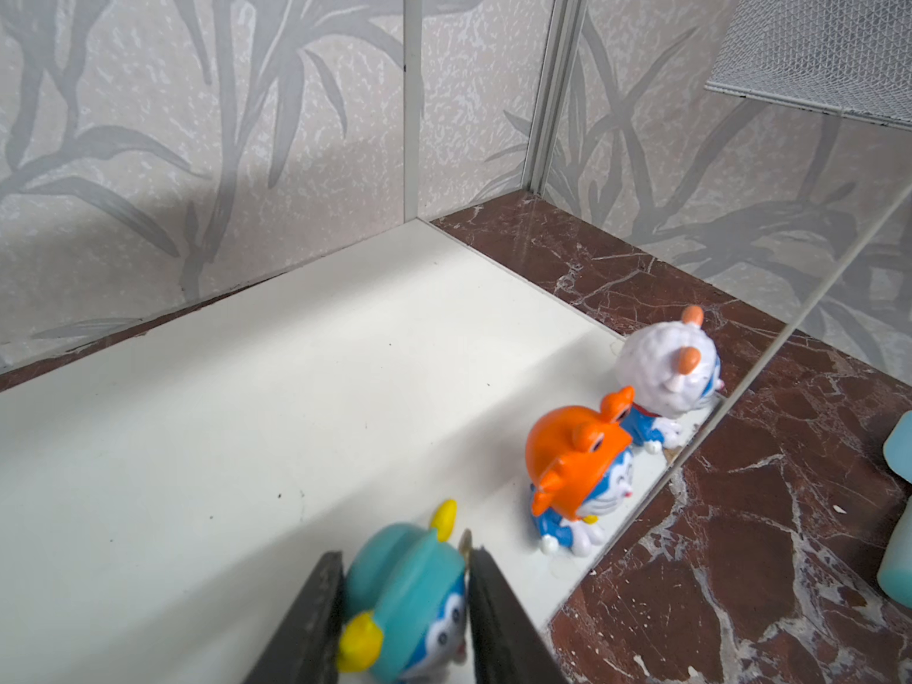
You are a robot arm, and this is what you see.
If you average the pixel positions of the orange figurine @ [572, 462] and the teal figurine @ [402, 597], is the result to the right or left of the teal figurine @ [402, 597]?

Right.

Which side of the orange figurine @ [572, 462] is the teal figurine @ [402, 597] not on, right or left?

Right.

